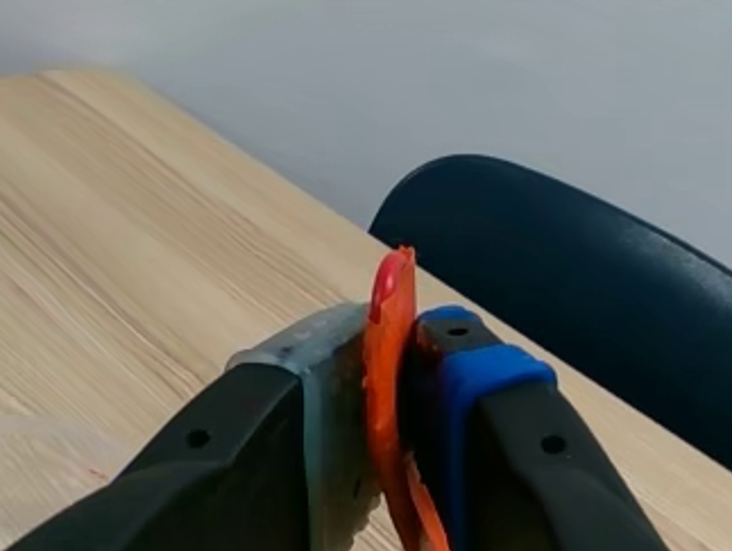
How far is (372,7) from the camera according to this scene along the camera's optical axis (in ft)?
3.048

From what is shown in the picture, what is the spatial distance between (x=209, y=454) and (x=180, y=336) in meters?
0.530

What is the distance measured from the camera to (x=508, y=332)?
2.147 feet

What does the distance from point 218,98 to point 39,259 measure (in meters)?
0.367

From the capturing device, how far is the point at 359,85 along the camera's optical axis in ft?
3.200

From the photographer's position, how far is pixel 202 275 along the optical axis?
26.24 inches

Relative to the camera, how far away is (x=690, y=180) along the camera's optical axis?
109.5cm

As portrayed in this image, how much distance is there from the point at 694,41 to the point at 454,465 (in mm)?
998

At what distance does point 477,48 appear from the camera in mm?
964

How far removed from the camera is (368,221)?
107.4 centimetres

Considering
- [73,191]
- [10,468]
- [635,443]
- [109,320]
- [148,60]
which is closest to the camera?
[10,468]

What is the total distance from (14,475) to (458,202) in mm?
397

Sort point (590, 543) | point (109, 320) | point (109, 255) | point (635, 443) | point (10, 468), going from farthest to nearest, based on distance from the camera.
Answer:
point (109, 255)
point (109, 320)
point (635, 443)
point (10, 468)
point (590, 543)

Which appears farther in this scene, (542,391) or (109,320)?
(109,320)

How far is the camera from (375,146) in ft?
3.342

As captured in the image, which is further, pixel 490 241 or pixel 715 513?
pixel 490 241

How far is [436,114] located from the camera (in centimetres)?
100.5

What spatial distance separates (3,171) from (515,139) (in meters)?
0.547

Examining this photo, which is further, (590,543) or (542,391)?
(542,391)

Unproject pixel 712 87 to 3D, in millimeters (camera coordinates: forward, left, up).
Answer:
(1021, -411, 225)

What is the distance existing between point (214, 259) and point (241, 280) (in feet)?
0.104

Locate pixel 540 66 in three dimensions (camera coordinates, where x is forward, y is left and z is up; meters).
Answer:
(0.984, -0.195, 0.232)

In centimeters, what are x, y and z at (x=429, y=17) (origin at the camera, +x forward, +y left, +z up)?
(94.0, -6.8, 27.0)
